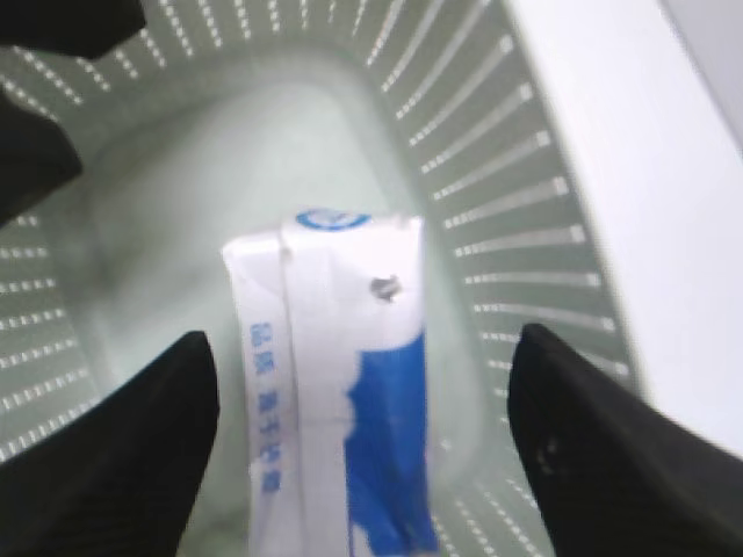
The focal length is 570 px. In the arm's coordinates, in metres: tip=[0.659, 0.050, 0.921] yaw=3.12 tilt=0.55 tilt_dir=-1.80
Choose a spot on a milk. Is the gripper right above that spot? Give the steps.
Milk: at (331, 349)
Where the gripper would land: (368, 376)
Gap right in the picture ≈ -0.008 m
Gap up in the picture ≈ 0.006 m
Picture right, in the arm's axes = (cos(yaw), sin(yaw)) = (cos(3.12), sin(3.12)) = (-1.000, 0.022)
Picture up, in the arm's axes = (-sin(yaw), cos(yaw)) = (-0.022, -1.000)
Move = gap right * picture right + gap up * picture up = -0.008 * (-1.000, 0.022) + 0.006 * (-0.022, -1.000) = (0.008, -0.006) m
Target = tip + move = (0.659, 0.050) + (0.008, -0.006) = (0.667, 0.044) m
Length of the move = sqrt(0.008^2 + (-0.006)^2) = 0.010 m
Lined up (within 0.02 m)? 0.010 < 0.02, so yes
